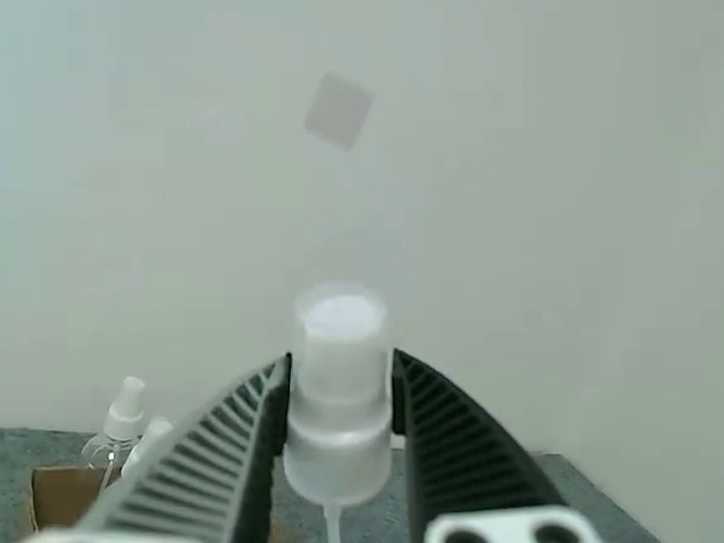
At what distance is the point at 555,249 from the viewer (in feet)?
2.422

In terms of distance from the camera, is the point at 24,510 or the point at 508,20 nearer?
the point at 24,510

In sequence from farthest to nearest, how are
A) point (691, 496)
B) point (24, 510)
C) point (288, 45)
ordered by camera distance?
1. point (691, 496)
2. point (288, 45)
3. point (24, 510)

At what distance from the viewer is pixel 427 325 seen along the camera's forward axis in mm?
689

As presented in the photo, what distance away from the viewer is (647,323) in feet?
2.573

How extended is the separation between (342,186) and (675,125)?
1.613 feet

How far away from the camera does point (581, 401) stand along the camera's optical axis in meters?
0.853

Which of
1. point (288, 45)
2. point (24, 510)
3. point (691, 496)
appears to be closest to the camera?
point (24, 510)

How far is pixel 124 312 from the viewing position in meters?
0.523

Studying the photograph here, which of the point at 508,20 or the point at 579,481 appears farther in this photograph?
the point at 579,481

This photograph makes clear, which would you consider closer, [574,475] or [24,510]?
[24,510]

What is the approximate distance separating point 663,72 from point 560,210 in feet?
0.710

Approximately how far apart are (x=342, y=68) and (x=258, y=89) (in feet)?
0.279

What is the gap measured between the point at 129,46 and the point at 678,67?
65.5cm

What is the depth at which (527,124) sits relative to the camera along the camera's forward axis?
2.126ft

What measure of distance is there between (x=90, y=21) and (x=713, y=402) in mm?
783

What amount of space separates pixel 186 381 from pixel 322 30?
0.369 meters

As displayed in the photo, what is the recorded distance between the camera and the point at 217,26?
1.561 feet

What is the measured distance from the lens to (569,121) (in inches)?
26.47

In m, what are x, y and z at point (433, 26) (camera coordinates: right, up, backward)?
(0.072, 0.244, -0.558)

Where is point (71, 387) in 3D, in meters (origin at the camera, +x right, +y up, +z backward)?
(-0.272, -0.109, -0.524)

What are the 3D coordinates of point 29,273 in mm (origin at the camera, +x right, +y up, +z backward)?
(-283, -2, -477)

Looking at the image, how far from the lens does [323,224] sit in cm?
58.2
